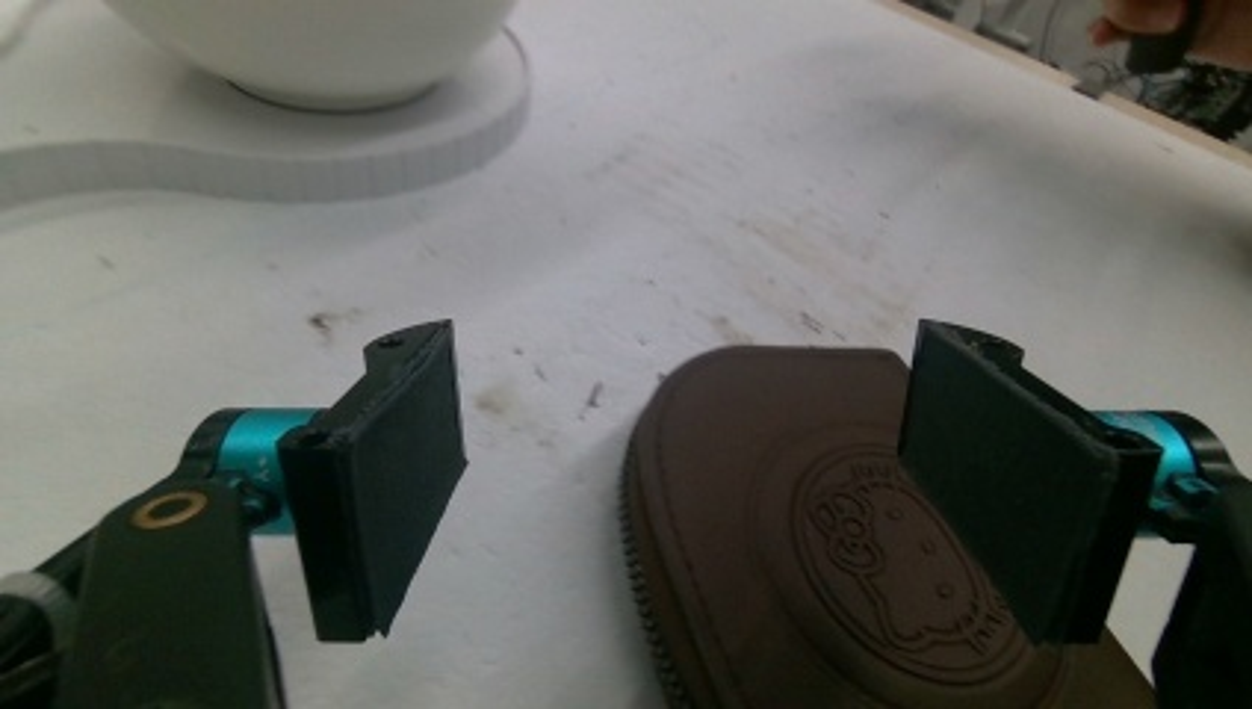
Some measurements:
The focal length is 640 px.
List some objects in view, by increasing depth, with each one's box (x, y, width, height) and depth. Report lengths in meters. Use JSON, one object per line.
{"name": "brown leather zipper case", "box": [623, 346, 532, 363], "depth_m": 0.130}
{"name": "white bowl", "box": [106, 0, 411, 112], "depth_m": 0.177}
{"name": "white coaster", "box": [0, 3, 529, 207], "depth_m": 0.190}

